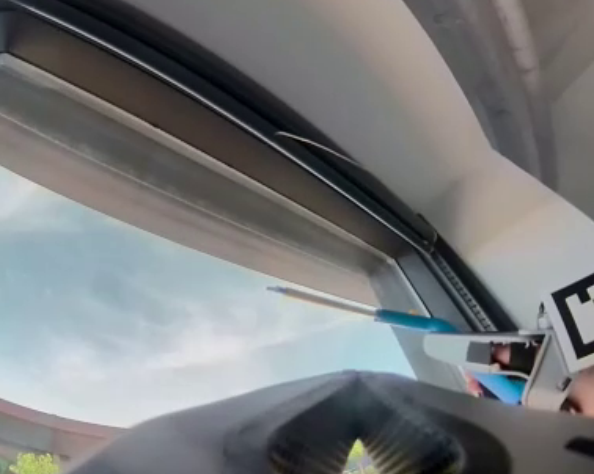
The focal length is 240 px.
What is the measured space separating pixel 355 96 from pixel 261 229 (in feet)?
0.909

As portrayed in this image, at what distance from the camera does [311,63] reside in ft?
1.093

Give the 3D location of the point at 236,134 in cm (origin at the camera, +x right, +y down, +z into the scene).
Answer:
(-7.9, -13.0, 29.7)

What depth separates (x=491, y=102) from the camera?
597 millimetres

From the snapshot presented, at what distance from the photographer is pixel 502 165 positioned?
0.424 m

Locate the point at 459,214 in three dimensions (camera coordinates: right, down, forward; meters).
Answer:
(0.382, -0.061, 0.478)

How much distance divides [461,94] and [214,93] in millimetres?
458

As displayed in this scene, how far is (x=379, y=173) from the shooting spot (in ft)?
1.556

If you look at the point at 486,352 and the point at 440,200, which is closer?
the point at 486,352

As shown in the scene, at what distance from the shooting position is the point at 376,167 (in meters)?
0.464

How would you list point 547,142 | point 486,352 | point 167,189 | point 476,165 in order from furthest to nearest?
point 547,142
point 476,165
point 167,189
point 486,352

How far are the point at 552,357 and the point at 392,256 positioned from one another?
1.393ft

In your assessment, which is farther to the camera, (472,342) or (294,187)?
(294,187)

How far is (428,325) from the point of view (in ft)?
0.702

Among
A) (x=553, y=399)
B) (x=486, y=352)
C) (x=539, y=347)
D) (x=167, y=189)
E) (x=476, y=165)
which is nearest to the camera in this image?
(x=553, y=399)

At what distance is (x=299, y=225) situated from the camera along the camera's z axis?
416 mm

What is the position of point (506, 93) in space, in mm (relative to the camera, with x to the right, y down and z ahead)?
(708, -546, 570)

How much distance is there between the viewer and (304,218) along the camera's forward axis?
0.414 metres

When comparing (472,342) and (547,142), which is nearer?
(472,342)

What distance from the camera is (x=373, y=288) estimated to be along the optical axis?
0.508 metres

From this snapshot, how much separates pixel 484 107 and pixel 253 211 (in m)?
0.848

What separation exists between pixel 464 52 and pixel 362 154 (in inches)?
20.80

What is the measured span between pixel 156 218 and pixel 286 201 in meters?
0.189
